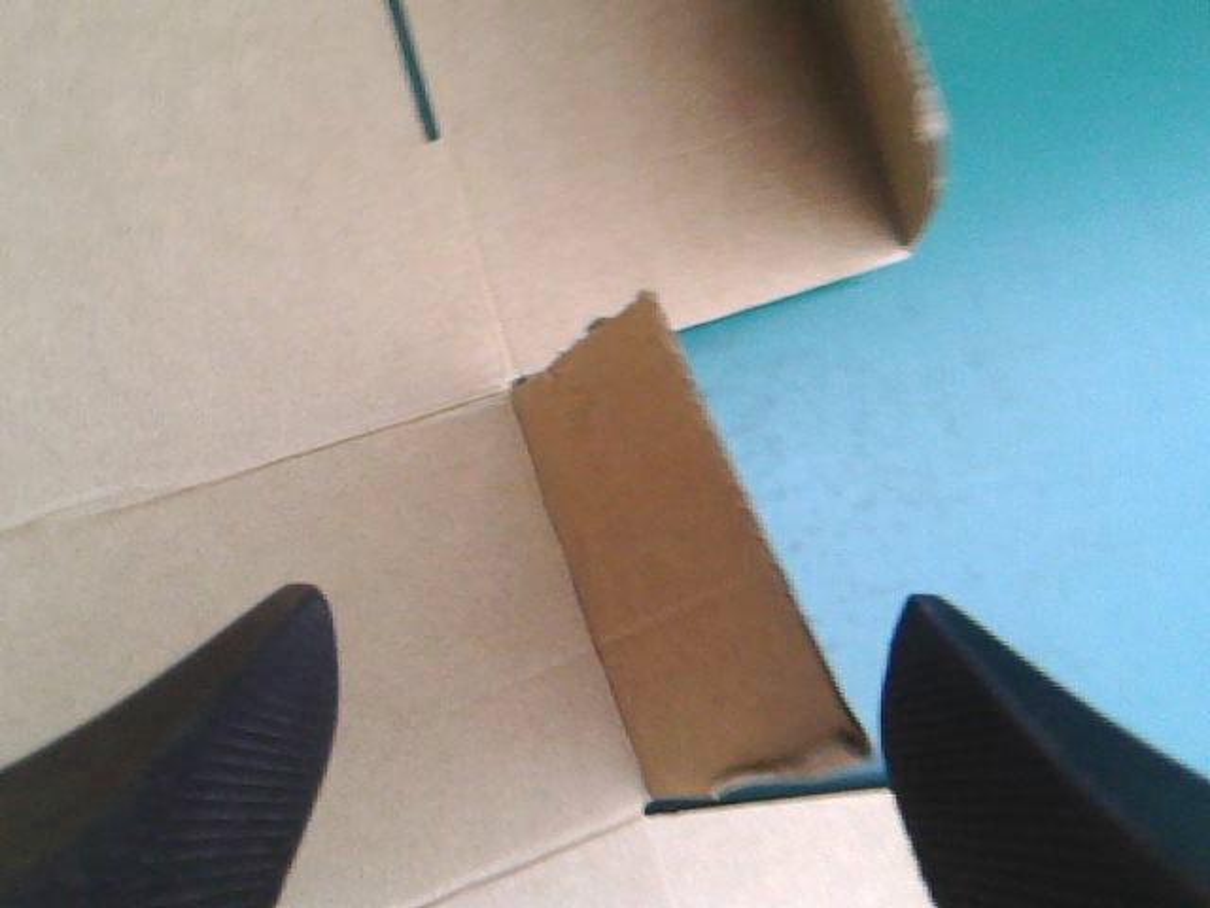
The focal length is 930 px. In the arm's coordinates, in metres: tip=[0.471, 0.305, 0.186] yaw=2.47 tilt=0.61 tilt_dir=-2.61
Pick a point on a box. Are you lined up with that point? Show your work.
Box: pixel (284, 301)
Where the gripper would land if lowered vertically: (500, 629)
Error right in the picture ≈ -0.053 m
Error up in the picture ≈ 0.074 m
Picture right, in the arm's axes = (cos(yaw), sin(yaw)) = (cos(2.47), sin(2.47)) = (-0.783, 0.622)
Picture up, in the arm's axes = (-sin(yaw), cos(yaw)) = (-0.622, -0.783)
Move = error right × picture right + error up × picture up = -0.053 × (-0.783, 0.622) + 0.074 × (-0.622, -0.783) = (-0.005, -0.091) m
Target = tip + move = (0.471, 0.305) + (-0.005, -0.091) = (0.466, 0.214) m
Distance to move = √((-0.005)² + (-0.091)²) = 0.091 m
Lined up (within 0.02 m)? 0.091 ≥ 0.02, so no
